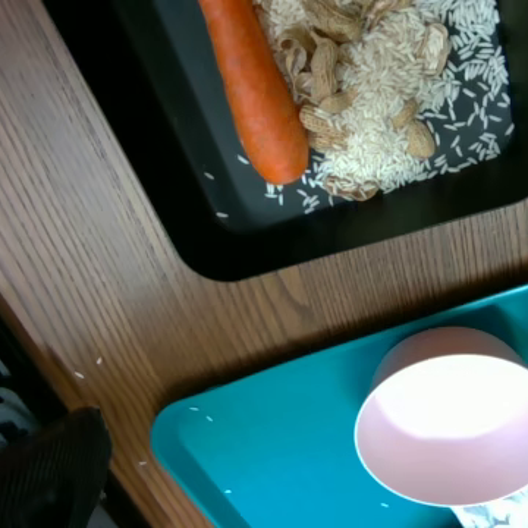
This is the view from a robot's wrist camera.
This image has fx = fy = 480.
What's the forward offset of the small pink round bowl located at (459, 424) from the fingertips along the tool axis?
Estimated 0.172 m.
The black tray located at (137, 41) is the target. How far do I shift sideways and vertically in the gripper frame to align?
Aligning the claw with the black tray located at (137, 41) in the gripper's own frame takes 0.095 m left and 0.068 m up.
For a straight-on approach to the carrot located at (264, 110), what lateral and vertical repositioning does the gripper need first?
That's 0.032 m left and 0.040 m up.
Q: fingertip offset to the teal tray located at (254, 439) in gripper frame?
Approximately 0.060 m left, 0.196 m down and 0.186 m forward.
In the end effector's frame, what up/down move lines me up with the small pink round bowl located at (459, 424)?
In the gripper frame, the vertical correction needed to align with the small pink round bowl located at (459, 424) is 0.168 m down.
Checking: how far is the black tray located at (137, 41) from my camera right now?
Roughly 0.227 m.
